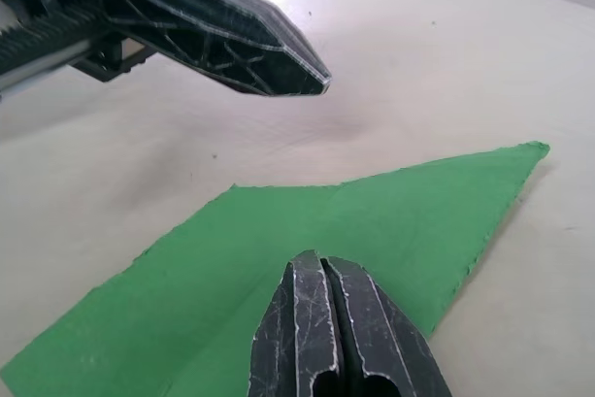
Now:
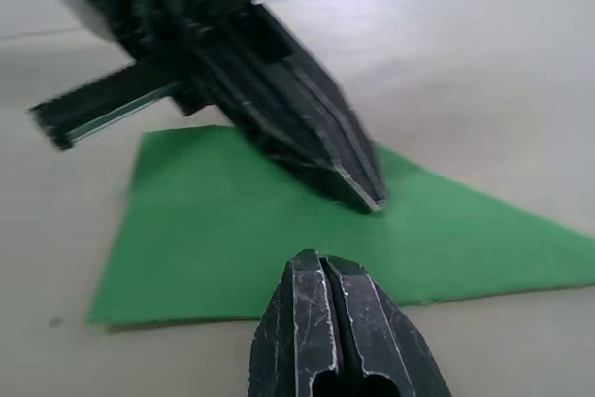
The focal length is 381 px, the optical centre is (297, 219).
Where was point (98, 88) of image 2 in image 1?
moved
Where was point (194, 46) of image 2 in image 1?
moved
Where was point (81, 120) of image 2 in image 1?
moved
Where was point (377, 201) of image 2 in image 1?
moved
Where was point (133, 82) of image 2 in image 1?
moved
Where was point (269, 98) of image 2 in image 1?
moved
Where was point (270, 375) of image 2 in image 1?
on the gripper
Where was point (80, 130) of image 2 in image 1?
moved
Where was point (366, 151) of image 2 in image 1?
moved
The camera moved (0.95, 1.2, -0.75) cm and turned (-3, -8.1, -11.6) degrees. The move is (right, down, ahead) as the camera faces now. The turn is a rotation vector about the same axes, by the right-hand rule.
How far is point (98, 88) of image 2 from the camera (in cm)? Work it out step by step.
Same point in image 1: it moved, so can't triangulate
Estimated depth ≈ 13.9 cm
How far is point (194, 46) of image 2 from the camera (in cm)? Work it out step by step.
Same point in image 1: it moved, so can't triangulate
Estimated depth ≈ 12.7 cm
